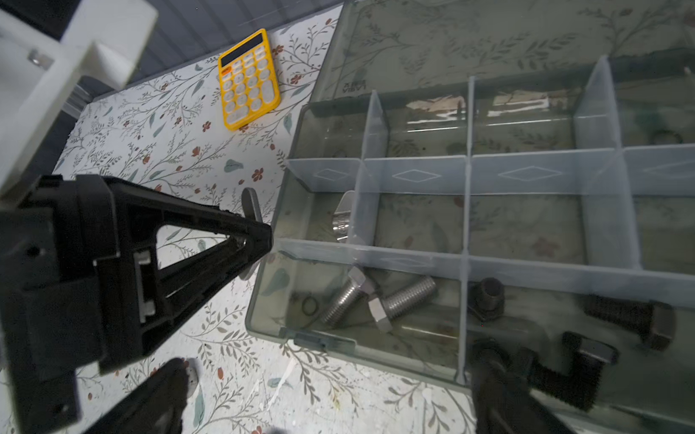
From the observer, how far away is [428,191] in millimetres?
240

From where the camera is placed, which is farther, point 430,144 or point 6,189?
point 430,144

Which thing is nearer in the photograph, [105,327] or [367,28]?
[105,327]

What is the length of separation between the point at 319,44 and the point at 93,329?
0.385 metres

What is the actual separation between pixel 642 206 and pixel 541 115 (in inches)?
3.46

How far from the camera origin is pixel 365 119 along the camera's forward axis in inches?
10.85

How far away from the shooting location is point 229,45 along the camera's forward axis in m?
0.498

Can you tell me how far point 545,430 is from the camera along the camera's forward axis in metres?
0.072

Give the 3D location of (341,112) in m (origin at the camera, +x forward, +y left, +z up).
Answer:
(0.272, 0.007, 0.094)

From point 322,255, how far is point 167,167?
0.986ft

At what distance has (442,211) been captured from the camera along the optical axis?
24.0 cm

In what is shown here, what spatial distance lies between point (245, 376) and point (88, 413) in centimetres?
19.9

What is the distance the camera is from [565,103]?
0.726ft

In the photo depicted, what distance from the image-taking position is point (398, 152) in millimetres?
274

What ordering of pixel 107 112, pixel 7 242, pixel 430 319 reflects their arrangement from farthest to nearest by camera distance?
pixel 107 112
pixel 430 319
pixel 7 242

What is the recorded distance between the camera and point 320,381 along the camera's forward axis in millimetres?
226

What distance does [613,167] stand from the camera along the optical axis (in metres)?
0.165

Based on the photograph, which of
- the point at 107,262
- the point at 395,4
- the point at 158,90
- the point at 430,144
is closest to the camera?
the point at 107,262

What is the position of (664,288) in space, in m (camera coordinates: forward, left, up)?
(0.150, -0.153, -0.032)

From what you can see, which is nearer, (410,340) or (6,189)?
(6,189)

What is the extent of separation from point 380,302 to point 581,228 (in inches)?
5.68

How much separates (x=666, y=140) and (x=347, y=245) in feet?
0.743

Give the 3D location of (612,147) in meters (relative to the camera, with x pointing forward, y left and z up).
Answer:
(0.163, -0.143, 0.035)
